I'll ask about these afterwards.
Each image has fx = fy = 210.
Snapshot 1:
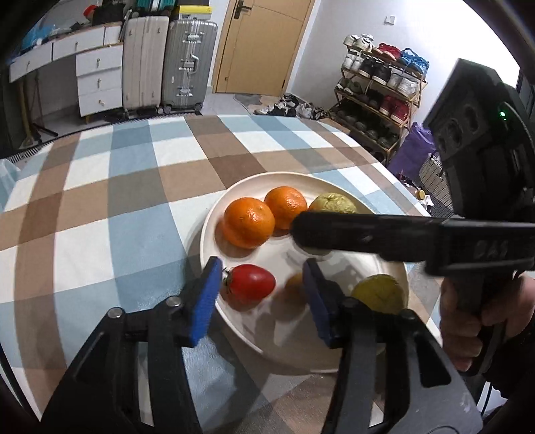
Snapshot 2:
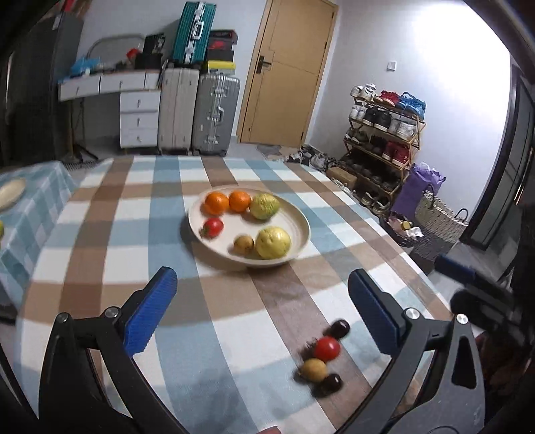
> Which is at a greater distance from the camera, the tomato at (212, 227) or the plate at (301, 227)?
the plate
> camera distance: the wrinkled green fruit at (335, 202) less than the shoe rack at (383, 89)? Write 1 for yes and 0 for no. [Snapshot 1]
1
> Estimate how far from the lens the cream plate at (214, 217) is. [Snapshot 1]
approximately 7.3 in
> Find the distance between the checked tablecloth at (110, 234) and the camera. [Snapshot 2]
approximately 11.6 in
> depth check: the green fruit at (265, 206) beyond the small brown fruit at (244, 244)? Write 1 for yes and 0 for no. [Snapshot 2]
1
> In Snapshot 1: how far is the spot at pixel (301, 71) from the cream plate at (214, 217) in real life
approximately 124.0 in
